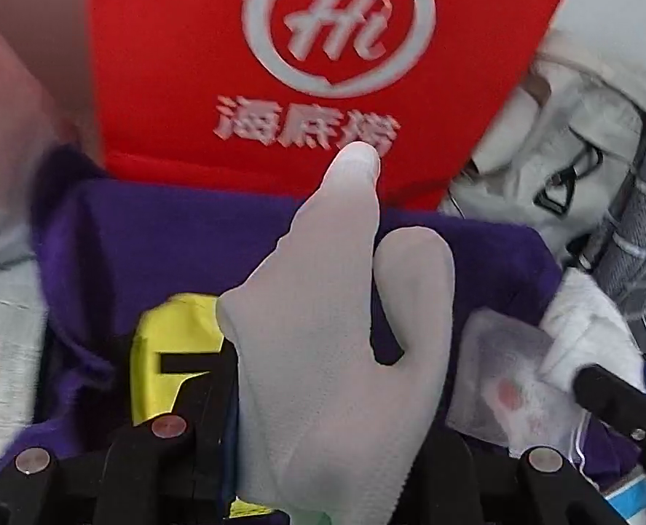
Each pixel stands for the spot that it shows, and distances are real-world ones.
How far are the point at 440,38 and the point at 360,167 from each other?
0.353 feet

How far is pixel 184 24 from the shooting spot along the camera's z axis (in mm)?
167

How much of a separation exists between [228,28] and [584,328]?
0.199 metres

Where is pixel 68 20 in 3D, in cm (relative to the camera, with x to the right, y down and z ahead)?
(-17.3, -16.5, 23.8)

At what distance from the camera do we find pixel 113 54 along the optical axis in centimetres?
17.5

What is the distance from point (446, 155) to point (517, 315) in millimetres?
132

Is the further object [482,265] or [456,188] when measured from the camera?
[456,188]

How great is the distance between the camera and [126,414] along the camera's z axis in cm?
19.8

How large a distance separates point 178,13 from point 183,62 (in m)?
0.026

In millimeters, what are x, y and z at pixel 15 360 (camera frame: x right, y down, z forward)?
(-167, 58, 201)

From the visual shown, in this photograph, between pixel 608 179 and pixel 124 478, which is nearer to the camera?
pixel 124 478

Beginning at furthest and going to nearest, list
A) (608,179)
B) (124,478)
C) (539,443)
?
(608,179) > (539,443) > (124,478)

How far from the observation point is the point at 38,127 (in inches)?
7.95

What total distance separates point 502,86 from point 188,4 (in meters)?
0.169

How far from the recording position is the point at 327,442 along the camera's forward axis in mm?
81

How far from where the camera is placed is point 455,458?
0.074 m

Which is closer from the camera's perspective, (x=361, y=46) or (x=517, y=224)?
(x=361, y=46)

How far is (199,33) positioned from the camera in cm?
17.3

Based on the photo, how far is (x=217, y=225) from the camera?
257mm

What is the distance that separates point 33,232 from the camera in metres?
0.212

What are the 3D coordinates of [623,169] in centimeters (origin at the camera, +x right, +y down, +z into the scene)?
(23.0, -6.5, 28.0)

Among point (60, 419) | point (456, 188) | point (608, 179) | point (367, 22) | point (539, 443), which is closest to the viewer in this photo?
point (60, 419)

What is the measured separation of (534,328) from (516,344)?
0.062 feet
